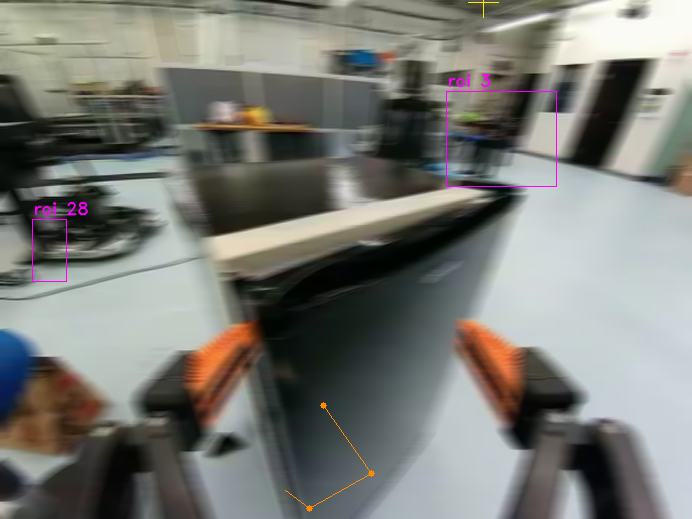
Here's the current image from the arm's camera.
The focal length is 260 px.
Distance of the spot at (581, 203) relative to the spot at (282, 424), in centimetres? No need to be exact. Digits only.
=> 438
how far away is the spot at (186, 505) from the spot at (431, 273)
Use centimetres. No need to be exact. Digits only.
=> 30
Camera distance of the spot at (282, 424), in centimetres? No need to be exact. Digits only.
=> 28
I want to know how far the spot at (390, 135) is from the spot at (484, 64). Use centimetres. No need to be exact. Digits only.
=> 741
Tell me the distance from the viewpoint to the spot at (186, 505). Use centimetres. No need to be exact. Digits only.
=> 8
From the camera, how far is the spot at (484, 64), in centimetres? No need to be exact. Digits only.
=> 677
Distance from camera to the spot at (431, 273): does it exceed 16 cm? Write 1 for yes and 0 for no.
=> 1
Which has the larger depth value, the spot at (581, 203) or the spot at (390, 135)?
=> spot at (581, 203)
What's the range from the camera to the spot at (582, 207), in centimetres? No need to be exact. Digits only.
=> 318
